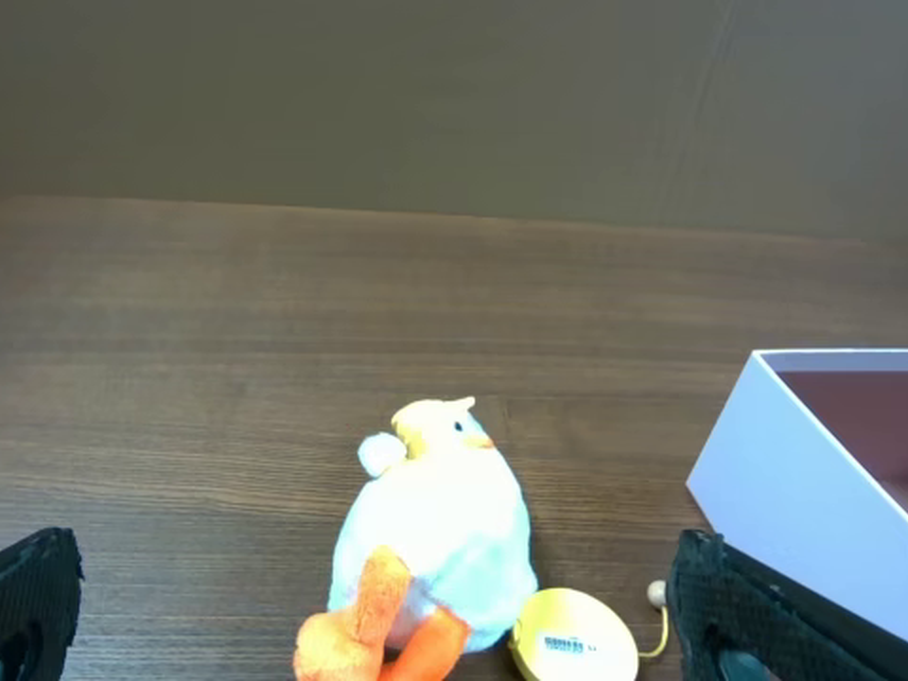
Quick one: fingertip distance to the yellow disc rattle at column 572, row 640? (Unit: inches) Return JSON. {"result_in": 7.7}
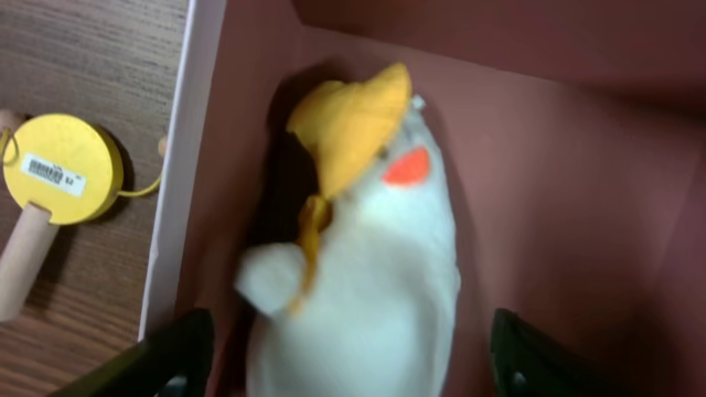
Quick one: fingertip distance to the wooden handle at column 33, row 236? (Unit: inches) Return JSON. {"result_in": 6.3}
